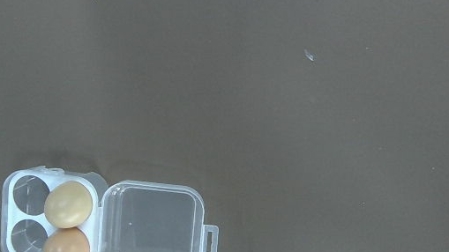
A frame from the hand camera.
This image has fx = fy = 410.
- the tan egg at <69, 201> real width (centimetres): 4.2
